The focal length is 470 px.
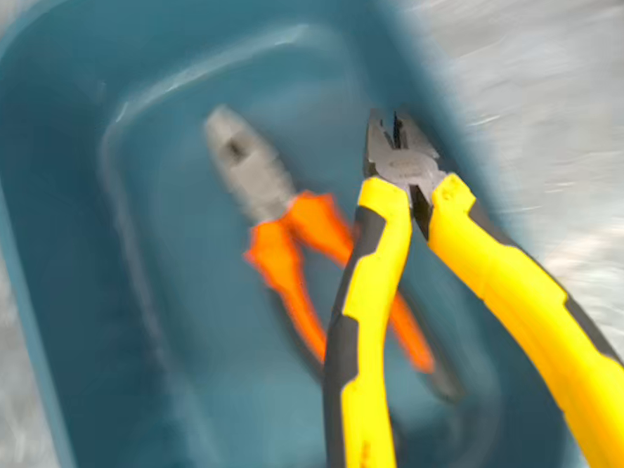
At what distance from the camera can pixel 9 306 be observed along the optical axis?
0.25m

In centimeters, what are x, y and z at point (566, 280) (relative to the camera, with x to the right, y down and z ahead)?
(12.0, 2.0, 21.3)

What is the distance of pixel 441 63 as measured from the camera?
0.24 meters

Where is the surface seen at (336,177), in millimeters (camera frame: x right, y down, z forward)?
(13, -26, 232)

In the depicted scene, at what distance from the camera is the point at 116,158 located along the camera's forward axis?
0.809 ft

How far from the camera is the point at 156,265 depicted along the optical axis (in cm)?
23.5

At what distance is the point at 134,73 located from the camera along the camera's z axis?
241mm

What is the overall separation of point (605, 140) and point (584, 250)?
53 millimetres

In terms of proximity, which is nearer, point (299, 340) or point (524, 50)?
point (299, 340)

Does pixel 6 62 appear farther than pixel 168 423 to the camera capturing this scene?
No

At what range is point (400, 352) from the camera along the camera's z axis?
0.21m

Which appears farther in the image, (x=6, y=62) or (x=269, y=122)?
(x=269, y=122)

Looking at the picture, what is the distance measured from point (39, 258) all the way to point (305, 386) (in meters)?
0.12

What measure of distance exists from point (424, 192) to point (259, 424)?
0.466ft

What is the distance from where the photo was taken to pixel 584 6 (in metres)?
0.24

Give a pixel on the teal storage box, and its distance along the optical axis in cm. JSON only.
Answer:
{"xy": [75, 75], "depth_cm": 22.3}

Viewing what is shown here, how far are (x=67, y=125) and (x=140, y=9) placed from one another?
59 millimetres

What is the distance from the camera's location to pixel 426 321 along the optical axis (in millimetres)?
212
